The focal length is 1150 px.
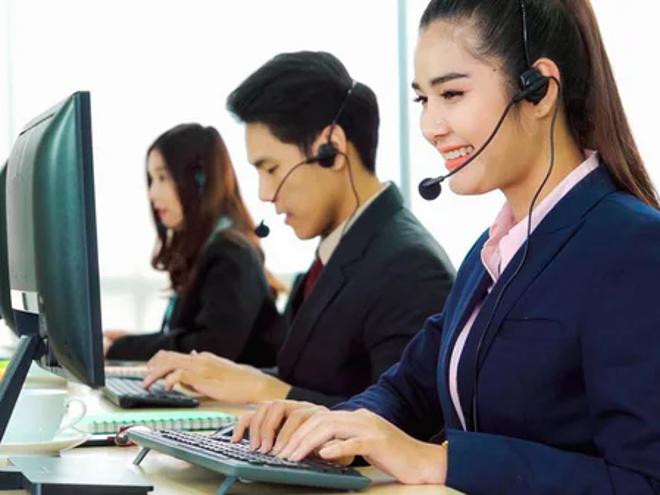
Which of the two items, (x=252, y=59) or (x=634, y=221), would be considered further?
(x=252, y=59)

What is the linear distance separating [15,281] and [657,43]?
5.01 meters

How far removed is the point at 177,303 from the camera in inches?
138

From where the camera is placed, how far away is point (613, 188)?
138cm

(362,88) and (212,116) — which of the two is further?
(212,116)

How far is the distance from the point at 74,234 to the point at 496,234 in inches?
24.0

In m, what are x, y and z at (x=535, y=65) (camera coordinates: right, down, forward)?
(0.25, -0.22, 1.41)

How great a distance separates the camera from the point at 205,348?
10.4 ft

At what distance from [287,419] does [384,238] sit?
90 cm

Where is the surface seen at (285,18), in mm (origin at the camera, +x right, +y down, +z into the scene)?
(-212, -1103, 5547)

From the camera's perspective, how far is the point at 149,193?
3.72 meters

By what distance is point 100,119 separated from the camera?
533 centimetres

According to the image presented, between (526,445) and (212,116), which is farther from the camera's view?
(212,116)

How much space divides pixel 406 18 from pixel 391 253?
3.70m

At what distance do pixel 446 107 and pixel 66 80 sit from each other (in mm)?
4103

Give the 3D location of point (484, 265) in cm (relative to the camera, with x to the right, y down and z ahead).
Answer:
(20, 2, 151)

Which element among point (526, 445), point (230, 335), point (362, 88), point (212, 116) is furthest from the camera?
point (212, 116)

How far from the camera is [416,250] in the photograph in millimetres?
2146

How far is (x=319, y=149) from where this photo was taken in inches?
90.9

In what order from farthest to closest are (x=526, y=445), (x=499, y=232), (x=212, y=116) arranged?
1. (x=212, y=116)
2. (x=499, y=232)
3. (x=526, y=445)

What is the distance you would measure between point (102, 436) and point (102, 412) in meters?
0.40

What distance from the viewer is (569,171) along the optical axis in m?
1.43

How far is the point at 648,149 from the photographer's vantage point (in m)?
5.92
